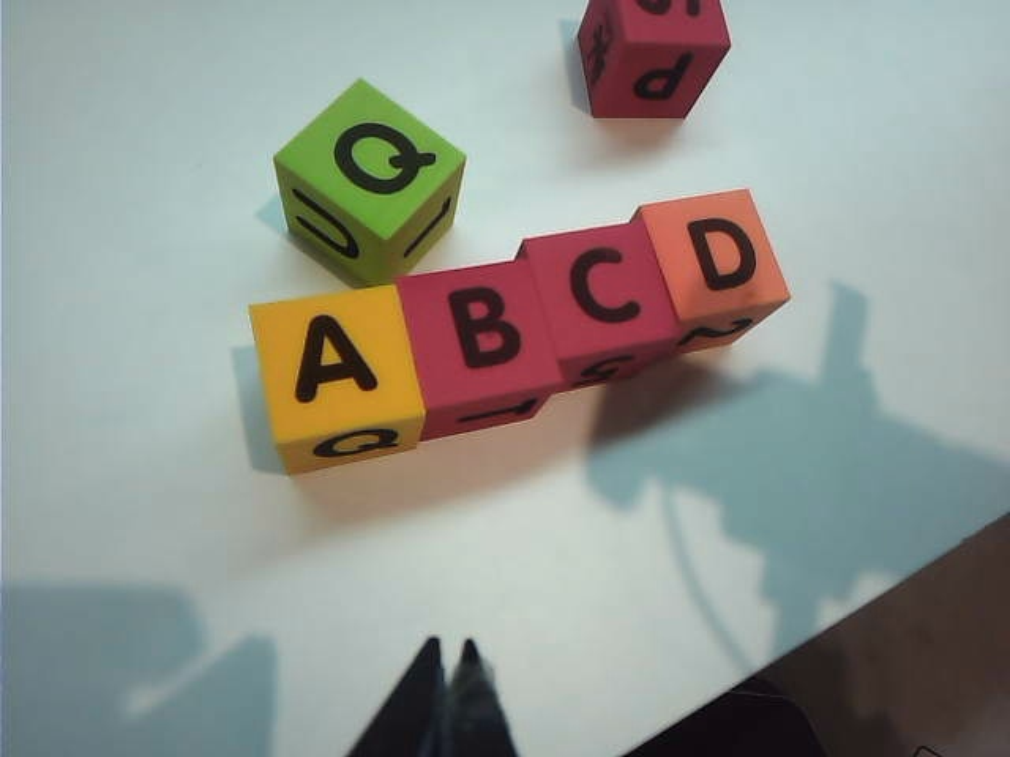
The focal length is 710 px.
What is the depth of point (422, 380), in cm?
24.4
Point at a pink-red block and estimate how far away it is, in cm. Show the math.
Pixel: (654, 54)
Opposite edges: (583, 59), (721, 59)
Size in the image = 721 - 583 = 138 px
Actual size: about 6.7 cm
Depth = focal length * actual size / size in the image = 710 * 6.7 / 138 = 34.5 cm
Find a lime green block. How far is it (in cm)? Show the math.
Pixel: (370, 180)
Opposite edges: (299, 134), (438, 237)
Size in the image = sqrt((438 - 299)^2 + (237 - 134)^2) = 173 px
Actual size: about 6.8 cm
Depth = focal length * actual size / size in the image = 710 * 6.8 / 173 = 27.9 cm
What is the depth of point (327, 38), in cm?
33.8
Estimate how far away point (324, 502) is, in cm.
27.4
